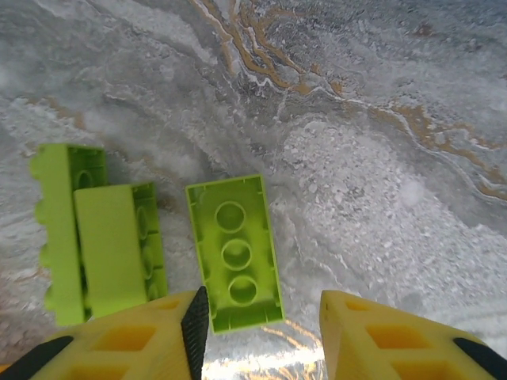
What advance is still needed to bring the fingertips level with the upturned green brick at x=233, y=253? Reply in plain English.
Along where the gripper points, the separation between its tips and the upturned green brick at x=233, y=253 is 1.5 inches.
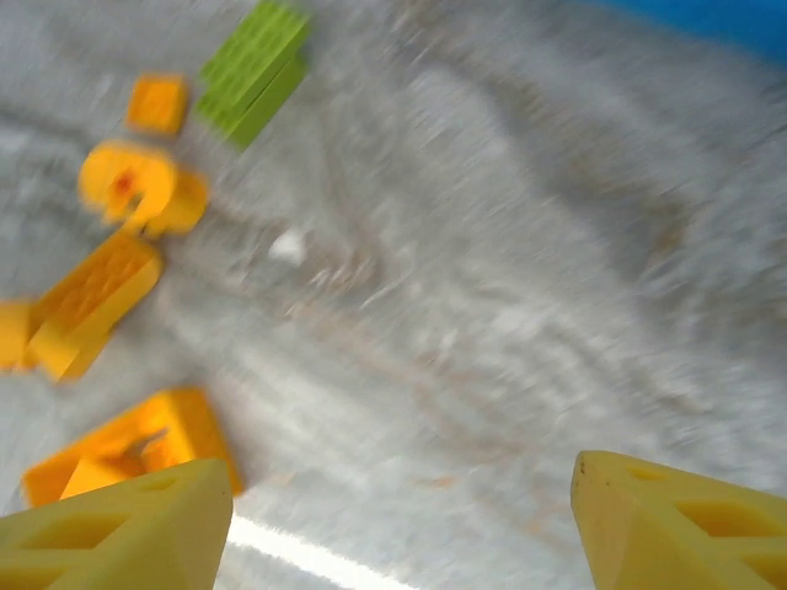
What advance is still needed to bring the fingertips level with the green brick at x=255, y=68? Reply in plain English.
Along where the gripper points, the separation between its tips and the green brick at x=255, y=68 is 8.6 inches.
